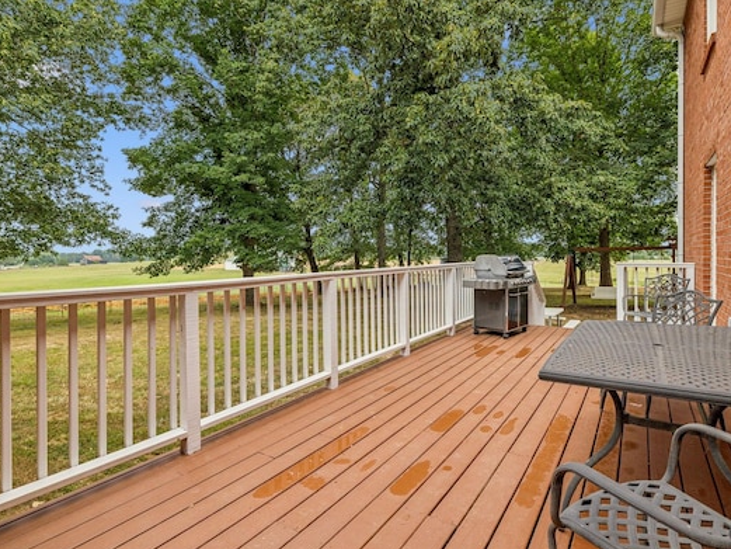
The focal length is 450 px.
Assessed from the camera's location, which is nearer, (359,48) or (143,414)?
(143,414)

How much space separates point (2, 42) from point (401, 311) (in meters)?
11.2

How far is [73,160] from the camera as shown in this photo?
12.9 meters

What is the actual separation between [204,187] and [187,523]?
13.4 meters

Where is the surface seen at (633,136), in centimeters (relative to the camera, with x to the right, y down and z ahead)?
(773, -397, 1289)

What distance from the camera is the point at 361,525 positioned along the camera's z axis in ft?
6.47

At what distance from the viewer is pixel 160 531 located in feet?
6.44

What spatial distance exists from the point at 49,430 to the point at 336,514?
157 inches

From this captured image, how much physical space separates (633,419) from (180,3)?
15.6m

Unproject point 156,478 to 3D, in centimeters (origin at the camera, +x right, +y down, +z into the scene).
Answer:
(-111, 108, 244)

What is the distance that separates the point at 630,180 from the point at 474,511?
11702 mm

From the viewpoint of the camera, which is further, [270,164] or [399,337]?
[270,164]

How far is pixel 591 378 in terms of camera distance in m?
1.81

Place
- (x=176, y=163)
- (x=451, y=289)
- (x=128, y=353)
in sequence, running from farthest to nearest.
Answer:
(x=176, y=163)
(x=451, y=289)
(x=128, y=353)

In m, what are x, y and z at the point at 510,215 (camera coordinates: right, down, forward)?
(2.96, -1.21, 9.21)

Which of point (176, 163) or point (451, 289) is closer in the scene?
point (451, 289)

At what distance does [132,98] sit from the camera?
13983 mm

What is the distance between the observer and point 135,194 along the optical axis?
1450 centimetres

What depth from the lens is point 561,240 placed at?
13.4 meters

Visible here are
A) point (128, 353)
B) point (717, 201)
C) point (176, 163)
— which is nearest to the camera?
point (128, 353)

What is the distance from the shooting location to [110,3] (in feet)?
42.2

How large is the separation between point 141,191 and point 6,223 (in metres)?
3.53

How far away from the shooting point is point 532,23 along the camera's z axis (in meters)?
8.55
